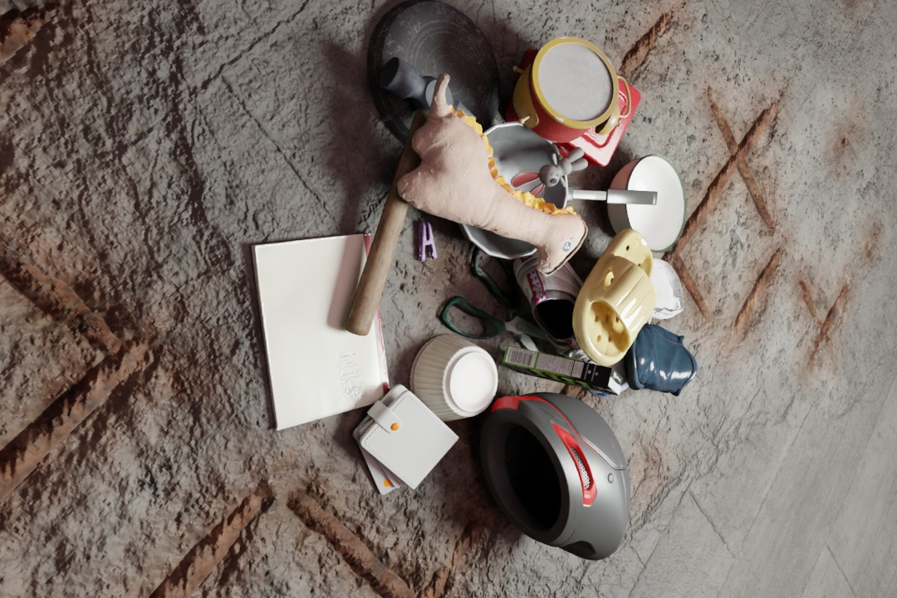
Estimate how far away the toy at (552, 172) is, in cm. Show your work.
Edge pixels: (520, 190), (585, 152)
True span across the view: about 9.8 cm
Span in pixels = sqrt((585 - 520)^2 + (190 - 152)^2) = 75 px
Focal length: about 760 px
Depth = focal length * true span / span in pixels = 760 * 9.8 / 75 = 99.3 cm
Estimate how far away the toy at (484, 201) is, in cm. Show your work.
Edge pixels: (417, 129), (551, 273)
True span across the view: about 24.0 cm
Span in pixels = sqrt((551 - 417)^2 + (273 - 129)^2) = 197 px
Depth = focal length * true span / span in pixels = 760 * 24.0 / 197 = 92.6 cm
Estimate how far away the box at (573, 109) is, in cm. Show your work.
Edge pixels: (515, 66), (628, 125)
True span across the view: about 18.0 cm
Span in pixels = sqrt((628 - 515)^2 + (125 - 66)^2) = 127 px
Depth = focal length * true span / span in pixels = 760 * 18.0 / 127 = 107.7 cm
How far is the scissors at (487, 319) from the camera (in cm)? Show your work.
Edge pixels: (469, 263), (538, 351)
True span across the view: about 15.7 cm
Span in pixels = sqrt((538 - 469)^2 + (351 - 263)^2) = 112 px
Depth = focal length * true span / span in pixels = 760 * 15.7 / 112 = 106.5 cm
